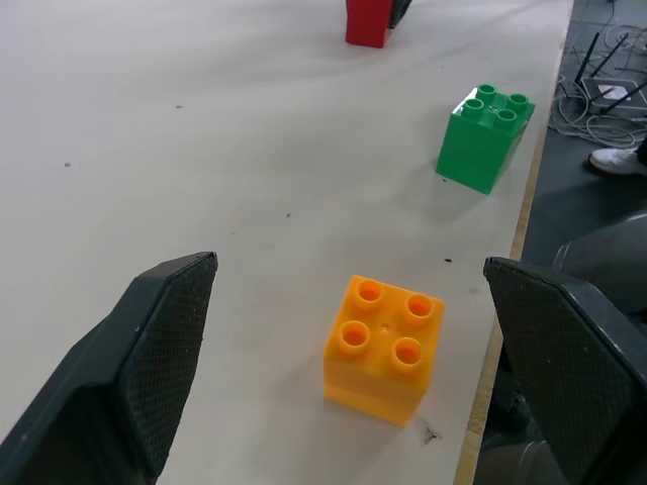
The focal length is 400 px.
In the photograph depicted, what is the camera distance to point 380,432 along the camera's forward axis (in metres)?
0.134

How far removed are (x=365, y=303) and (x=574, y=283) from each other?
6.2cm

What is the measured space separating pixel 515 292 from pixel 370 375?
0.164 feet

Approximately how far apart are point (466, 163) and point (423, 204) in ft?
0.114

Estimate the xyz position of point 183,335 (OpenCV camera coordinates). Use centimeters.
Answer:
(-2.8, 1.9, 8.0)

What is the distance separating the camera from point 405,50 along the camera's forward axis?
0.302 m

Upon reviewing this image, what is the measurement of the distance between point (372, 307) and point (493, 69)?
9.16 inches

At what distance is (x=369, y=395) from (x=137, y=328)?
0.087 m

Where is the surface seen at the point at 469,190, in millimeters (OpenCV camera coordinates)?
(76, -28, 206)

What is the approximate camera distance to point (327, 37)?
324mm

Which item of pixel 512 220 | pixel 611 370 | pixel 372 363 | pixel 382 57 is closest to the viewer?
pixel 611 370

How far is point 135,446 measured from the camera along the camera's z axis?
0.205ft

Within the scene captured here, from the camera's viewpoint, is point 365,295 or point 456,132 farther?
point 456,132

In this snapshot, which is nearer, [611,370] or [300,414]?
[611,370]

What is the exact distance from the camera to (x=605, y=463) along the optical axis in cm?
6.3

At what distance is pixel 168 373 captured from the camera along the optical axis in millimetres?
71

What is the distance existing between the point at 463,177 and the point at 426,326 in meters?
0.116

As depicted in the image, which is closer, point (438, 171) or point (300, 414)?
point (300, 414)

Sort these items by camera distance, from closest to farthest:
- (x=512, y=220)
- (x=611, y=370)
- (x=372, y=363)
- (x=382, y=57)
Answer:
1. (x=611, y=370)
2. (x=372, y=363)
3. (x=512, y=220)
4. (x=382, y=57)

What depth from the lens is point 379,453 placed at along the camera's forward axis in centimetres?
13.0

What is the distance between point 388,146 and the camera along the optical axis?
9.12 inches

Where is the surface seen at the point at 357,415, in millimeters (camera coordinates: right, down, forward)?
(12, 60, 138)

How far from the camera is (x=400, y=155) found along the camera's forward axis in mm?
226
